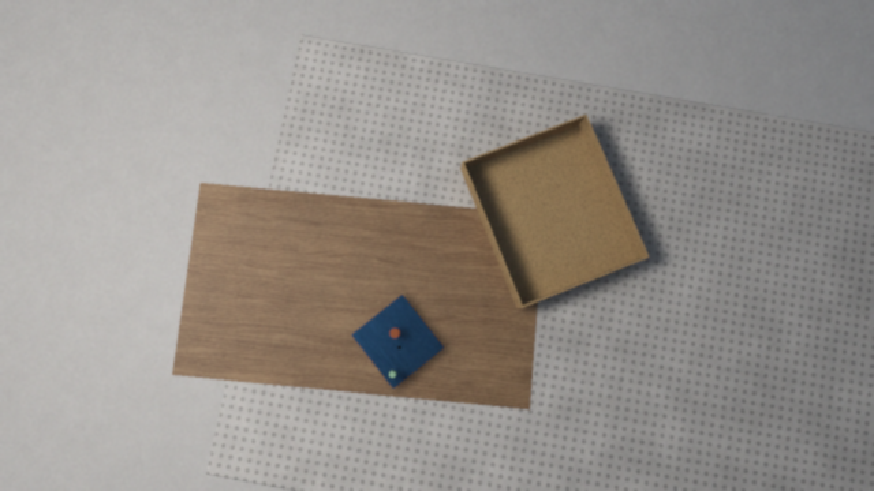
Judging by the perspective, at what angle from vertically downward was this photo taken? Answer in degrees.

7

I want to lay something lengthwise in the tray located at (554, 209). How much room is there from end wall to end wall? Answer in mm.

227

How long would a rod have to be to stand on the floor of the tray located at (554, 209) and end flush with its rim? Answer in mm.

43

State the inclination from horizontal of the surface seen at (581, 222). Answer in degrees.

0

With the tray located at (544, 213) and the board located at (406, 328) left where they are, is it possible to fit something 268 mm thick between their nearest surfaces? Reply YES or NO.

NO

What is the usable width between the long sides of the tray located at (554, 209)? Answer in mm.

196

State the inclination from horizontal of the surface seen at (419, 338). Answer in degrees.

0

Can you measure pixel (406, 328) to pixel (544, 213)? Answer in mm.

274

